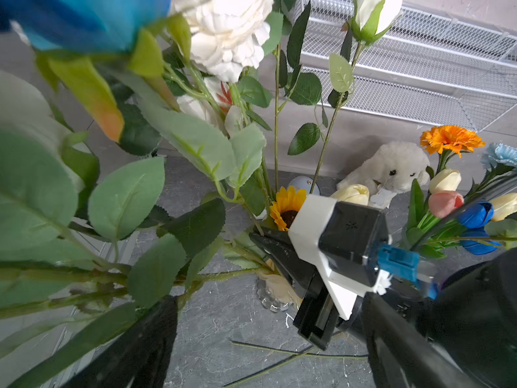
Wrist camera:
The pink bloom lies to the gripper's right.
